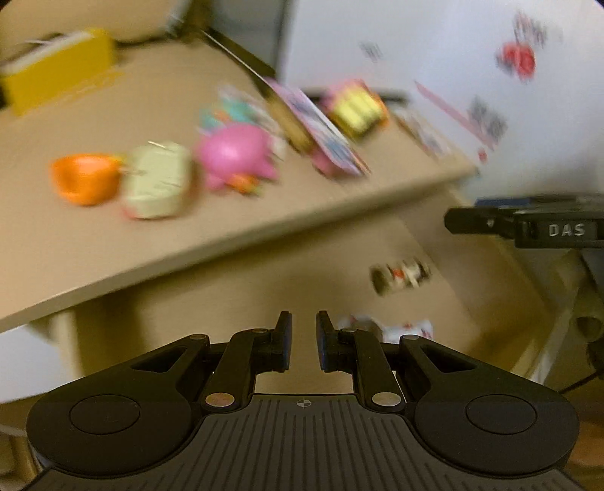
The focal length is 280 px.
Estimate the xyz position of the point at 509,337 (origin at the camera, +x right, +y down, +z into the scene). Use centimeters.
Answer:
(23.9, 9.9, 25.9)

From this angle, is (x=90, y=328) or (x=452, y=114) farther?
(x=452, y=114)

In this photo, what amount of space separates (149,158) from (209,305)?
15.8 centimetres

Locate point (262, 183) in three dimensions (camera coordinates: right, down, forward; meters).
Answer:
(-0.031, -0.051, 0.211)

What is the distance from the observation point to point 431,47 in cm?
26.4

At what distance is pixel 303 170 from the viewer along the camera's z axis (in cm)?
22.8

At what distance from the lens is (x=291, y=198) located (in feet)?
0.68

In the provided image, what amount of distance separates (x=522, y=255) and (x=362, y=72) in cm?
27.5

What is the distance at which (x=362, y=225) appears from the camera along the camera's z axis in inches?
14.67

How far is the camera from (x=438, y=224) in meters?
0.33

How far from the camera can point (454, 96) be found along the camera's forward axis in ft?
0.97

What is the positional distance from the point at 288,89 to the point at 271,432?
277 mm

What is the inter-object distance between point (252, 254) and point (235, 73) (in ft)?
0.86

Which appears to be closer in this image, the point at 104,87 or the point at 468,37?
the point at 468,37

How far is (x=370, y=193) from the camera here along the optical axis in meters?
0.23

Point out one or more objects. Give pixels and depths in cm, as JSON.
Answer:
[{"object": "cream toy", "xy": [159, 181], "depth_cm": 16.3}, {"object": "pink packet", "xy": [317, 128], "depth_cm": 21.6}, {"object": "white packet", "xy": [389, 329], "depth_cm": 29.5}, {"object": "orange cup", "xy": [85, 178], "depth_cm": 16.0}, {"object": "beige tabletop", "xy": [113, 246], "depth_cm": 15.9}, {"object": "drawer", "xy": [310, 272], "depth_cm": 31.8}]

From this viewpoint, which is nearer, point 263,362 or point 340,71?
point 263,362

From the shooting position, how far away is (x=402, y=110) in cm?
33.9
